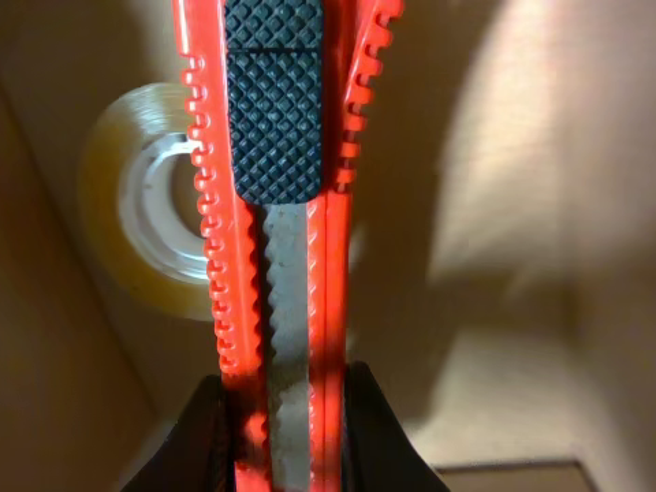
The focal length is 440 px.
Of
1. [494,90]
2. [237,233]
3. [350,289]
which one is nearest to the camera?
[237,233]

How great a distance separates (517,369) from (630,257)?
0.134 ft

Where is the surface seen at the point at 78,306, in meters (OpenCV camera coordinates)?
(-0.070, 0.017, 0.119)

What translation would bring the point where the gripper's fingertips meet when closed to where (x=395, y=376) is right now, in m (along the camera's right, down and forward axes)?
(0.028, 0.004, 0.038)

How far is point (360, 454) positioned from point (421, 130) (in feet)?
0.23

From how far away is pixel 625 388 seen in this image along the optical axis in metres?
0.13

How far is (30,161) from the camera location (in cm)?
11.2

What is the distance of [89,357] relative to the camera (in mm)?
119

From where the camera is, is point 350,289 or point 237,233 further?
point 350,289

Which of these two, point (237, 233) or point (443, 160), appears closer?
point (237, 233)

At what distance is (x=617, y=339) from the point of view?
0.400ft

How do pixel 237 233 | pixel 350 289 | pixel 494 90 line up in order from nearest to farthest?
pixel 237 233 → pixel 494 90 → pixel 350 289

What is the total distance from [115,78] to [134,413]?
100 millimetres

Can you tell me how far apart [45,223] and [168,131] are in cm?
4.8

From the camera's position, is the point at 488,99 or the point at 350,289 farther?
the point at 350,289

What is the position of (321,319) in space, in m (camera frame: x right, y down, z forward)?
(-0.001, 0.012, 0.073)

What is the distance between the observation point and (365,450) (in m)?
0.06

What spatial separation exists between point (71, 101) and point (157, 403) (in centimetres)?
9.6

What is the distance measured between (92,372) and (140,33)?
9.0cm

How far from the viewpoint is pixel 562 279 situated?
4.59 inches

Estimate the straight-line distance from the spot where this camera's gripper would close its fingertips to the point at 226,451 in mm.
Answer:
29

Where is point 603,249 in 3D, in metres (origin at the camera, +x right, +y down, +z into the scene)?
(0.066, 0.001, 0.113)

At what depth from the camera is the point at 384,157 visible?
0.11 metres

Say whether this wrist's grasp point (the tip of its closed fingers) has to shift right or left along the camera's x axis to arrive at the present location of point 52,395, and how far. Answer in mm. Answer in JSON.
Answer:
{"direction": "left", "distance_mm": 60}

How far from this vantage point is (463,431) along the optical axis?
0.456 feet

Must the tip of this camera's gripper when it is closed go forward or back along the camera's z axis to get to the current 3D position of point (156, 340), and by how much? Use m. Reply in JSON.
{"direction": "forward", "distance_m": 0.038}

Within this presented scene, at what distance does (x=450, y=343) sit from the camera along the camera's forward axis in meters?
0.13
